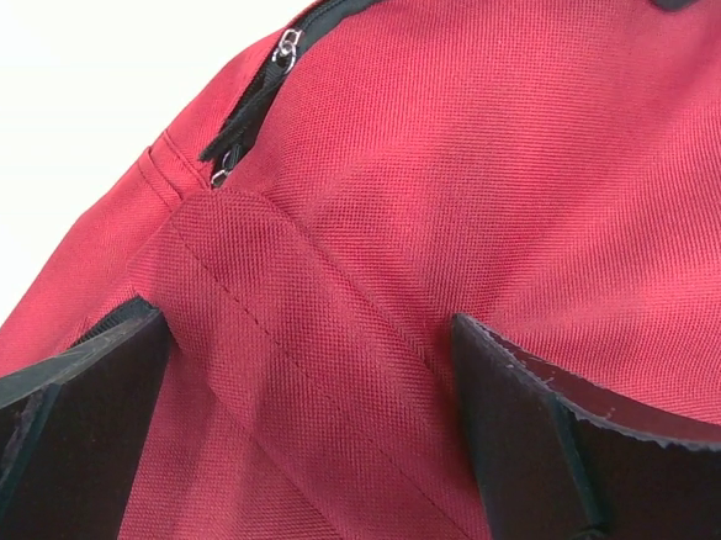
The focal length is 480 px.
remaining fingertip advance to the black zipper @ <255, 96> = 2.7 in
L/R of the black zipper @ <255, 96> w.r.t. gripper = left
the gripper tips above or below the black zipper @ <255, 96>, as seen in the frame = below
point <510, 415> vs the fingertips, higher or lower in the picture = lower
